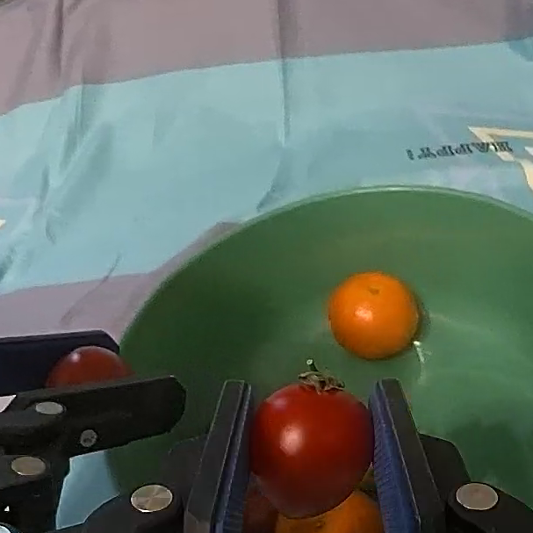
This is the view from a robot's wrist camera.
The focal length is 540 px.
Operator: Can you estimate how wide the small red tomato at pixel [312, 436] actually is (centimeters)?
Robot: 2.8
Operator: How wide is the orange fruit at pixel [375, 313] from the gripper's point of view (centimeters)?
Robot: 4.6
Operator: Length of the straight line joining the orange fruit at pixel [375, 313] and the green bowl at pixel [522, 357] (centimeters)?
Robot: 7.6
Operator: Which object has the greater depth, the orange fruit at pixel [375, 313] or the small red tomato at pixel [312, 436]?
Robot: orange fruit
